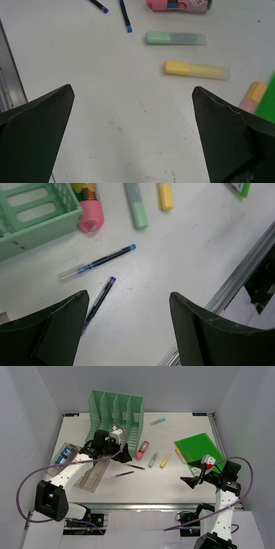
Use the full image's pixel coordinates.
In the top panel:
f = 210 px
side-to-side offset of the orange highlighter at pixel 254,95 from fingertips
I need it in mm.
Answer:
193 millimeters to the right
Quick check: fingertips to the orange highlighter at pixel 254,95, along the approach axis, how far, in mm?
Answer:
106 millimeters
